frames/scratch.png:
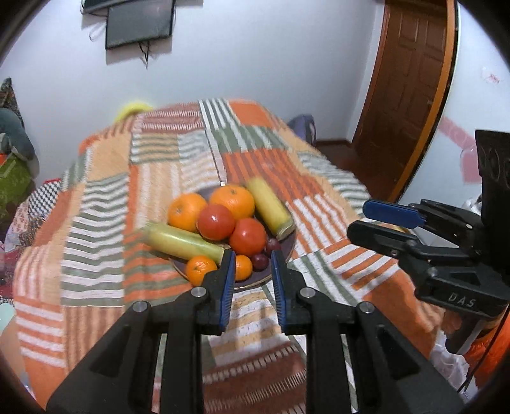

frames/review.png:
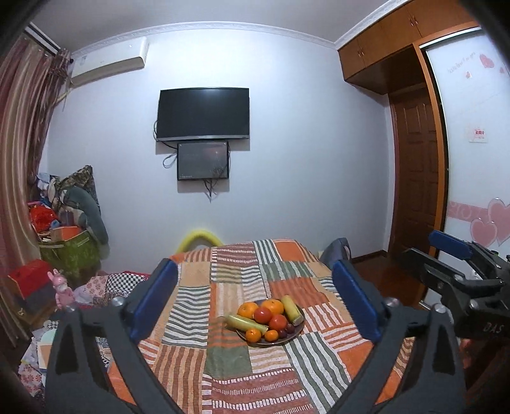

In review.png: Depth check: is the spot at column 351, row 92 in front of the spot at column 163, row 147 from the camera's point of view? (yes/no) no
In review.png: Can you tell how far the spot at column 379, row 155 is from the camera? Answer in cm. Estimated at 187.0 centimeters.
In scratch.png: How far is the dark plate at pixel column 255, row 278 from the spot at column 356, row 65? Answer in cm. roughly 214.2 centimeters
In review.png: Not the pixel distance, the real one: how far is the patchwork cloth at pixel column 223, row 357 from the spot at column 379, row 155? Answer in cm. Around 231.1 centimeters, point to point.
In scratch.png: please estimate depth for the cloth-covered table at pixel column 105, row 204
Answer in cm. I'd estimate 31.0 centimeters.
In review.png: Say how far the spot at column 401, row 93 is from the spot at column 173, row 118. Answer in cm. 239.7 centimeters
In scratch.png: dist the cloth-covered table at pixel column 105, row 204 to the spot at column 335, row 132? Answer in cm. 216.8 centimeters
